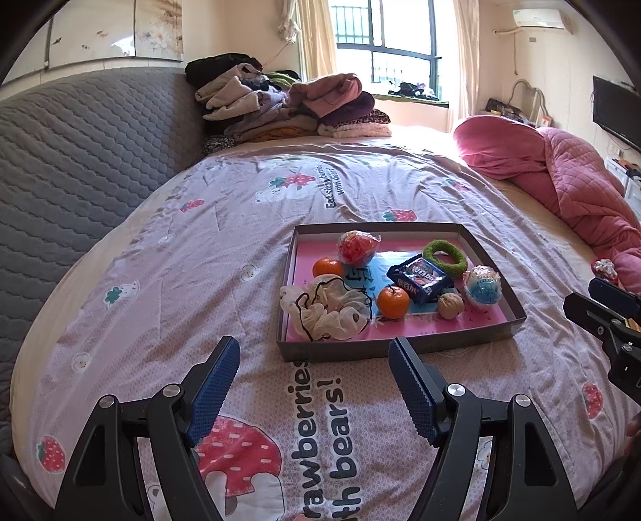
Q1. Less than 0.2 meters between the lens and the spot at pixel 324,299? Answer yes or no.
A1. no

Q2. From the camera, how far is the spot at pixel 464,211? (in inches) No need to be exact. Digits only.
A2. 19

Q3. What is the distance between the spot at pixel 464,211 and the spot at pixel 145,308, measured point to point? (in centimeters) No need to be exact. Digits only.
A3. 65

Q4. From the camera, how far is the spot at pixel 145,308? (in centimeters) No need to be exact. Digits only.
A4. 30

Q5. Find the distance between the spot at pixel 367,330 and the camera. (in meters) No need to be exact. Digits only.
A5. 0.27

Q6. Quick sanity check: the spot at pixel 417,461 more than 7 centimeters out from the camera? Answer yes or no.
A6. yes

